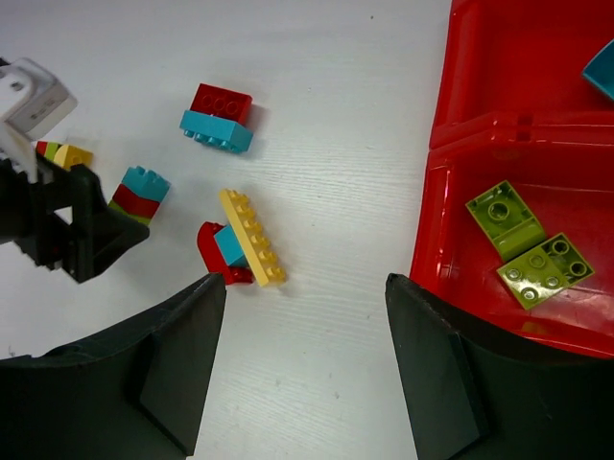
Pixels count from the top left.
Which direction, left or right, do you sweep the red-on-cyan block at [216, 101] to get it farther from the gripper, as the camera sees it?
[a] left [b] right
-> a
A caption banner slides in from one edge of the photo. From which edge, top or bottom, must it come to cover the small red plastic brick at [233, 275] before the red-on-cyan block at [216, 101]?
[a] bottom [b] top
-> a
